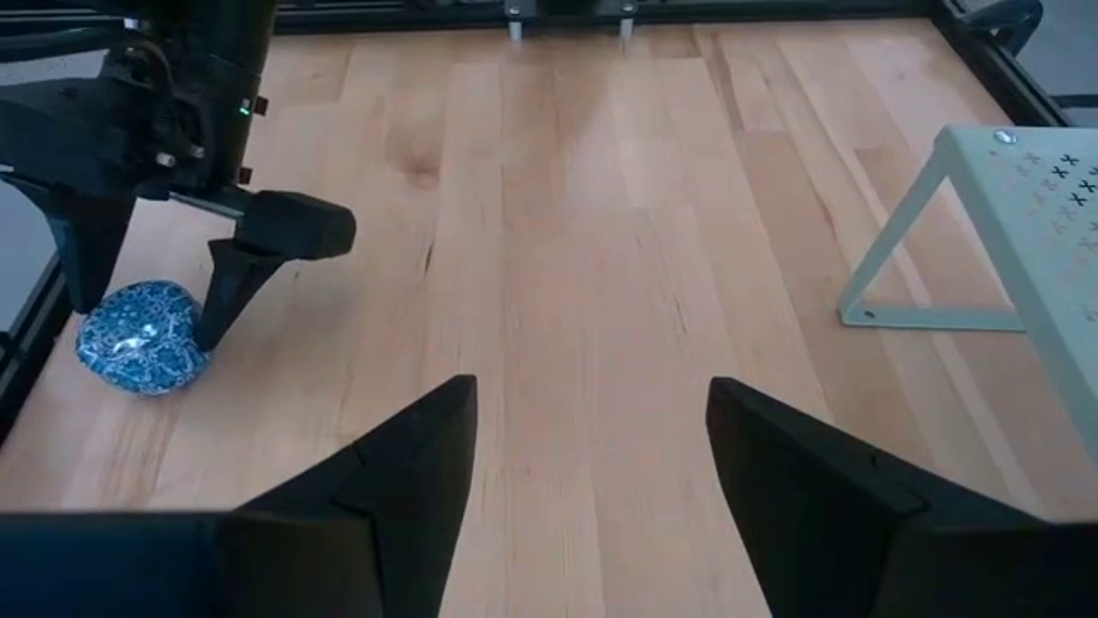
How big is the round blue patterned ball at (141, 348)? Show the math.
True size ≈ 6.2 cm
Edges: (128, 287), (151, 394)
Apparent size = √((151 - 128)² + (394 - 287)²) = 109 px
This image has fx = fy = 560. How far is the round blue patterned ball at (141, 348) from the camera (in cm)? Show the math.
Depth = focal length · true size / apparent size = 560 · 6.2 / 109 = 31.9 cm
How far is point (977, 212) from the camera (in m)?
0.23
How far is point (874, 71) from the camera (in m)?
0.50
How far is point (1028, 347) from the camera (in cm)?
34.2
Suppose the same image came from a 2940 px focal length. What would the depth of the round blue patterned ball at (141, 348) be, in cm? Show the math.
Depth = focal length · true size / apparent size = 2940 · 6.2 / 109 = 167.2 cm
